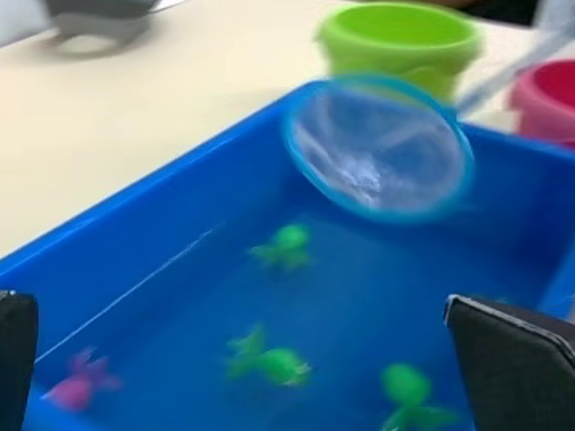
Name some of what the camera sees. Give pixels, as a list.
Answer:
- clear cup (564,0)

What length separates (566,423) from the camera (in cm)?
7.2

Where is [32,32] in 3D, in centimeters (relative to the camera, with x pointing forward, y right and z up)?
(76.0, -31.2, 22.3)

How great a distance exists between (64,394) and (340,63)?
302 mm

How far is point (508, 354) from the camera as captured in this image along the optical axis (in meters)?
0.085

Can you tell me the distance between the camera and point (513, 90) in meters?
0.398

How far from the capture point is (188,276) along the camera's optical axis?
34.7 cm

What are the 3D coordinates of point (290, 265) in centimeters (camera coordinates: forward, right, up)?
(36.5, 0.0, -2.9)

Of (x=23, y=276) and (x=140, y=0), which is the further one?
(x=140, y=0)

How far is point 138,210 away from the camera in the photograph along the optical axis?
12.30 inches

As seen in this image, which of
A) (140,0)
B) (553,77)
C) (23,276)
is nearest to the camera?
(23,276)

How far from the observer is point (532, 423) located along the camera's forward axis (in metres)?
0.079

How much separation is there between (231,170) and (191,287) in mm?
70

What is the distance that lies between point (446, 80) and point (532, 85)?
76mm

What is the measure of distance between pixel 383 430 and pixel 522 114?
213 millimetres

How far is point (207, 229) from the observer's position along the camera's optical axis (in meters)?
0.359

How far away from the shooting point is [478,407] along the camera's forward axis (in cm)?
9.5
